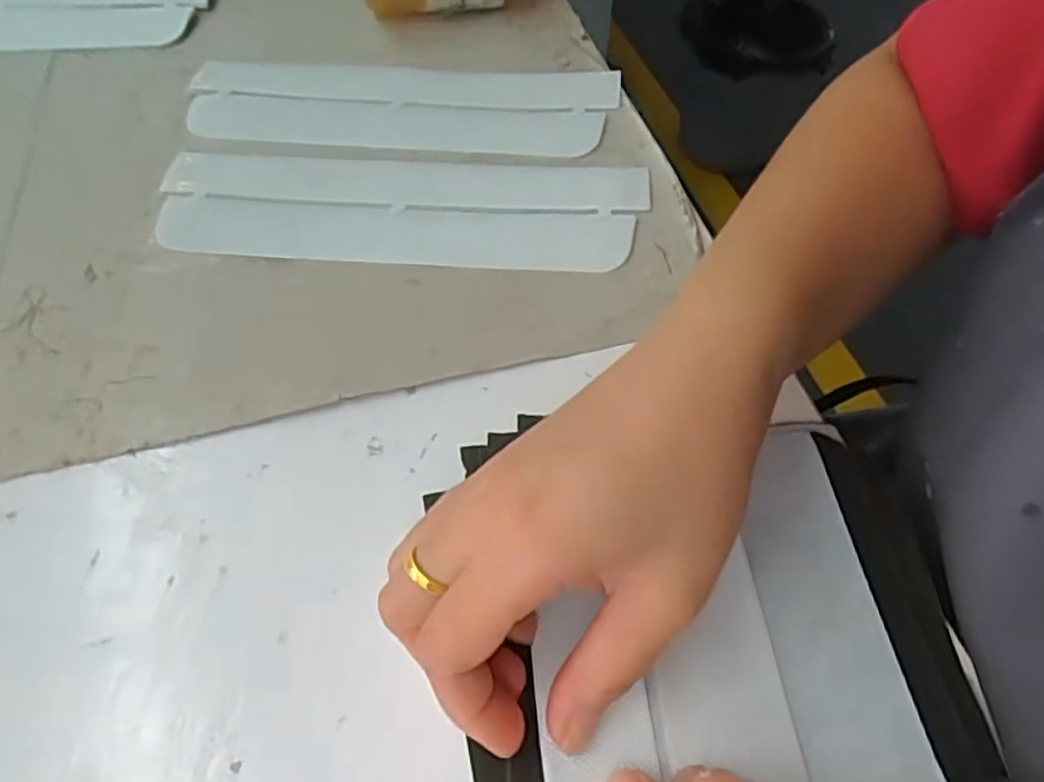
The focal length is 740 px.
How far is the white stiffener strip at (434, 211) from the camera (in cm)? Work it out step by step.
Edges: (160, 189), (652, 205)
Actual size ≈ 23.0 cm
Size in the image = √((652 − 160)² + (205 − 189)²) = 492 px
Distance = focal length × actual size / size in the image = 740 × 23.0 / 492 = 34.6 cm
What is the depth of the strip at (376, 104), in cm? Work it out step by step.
Edges: (190, 104), (606, 115)
Actual size ≈ 21.7 cm
Size in the image = √((606 − 190)² + (115 − 104)²) = 416 px
Distance = focal length × actual size / size in the image = 740 × 21.7 / 416 = 38.6 cm
